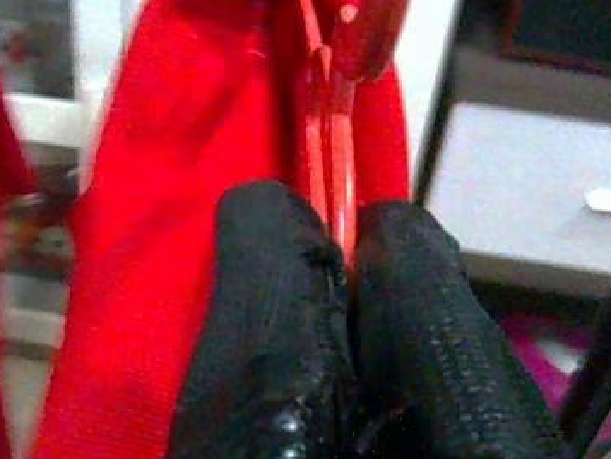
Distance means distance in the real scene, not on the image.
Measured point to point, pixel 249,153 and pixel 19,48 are 822mm apart.
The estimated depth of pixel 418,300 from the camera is 71mm.
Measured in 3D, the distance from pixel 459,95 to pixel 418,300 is 813mm.
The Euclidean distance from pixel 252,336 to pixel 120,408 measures 63mm.
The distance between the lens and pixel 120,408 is 117mm.
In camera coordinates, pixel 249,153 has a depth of 139mm.
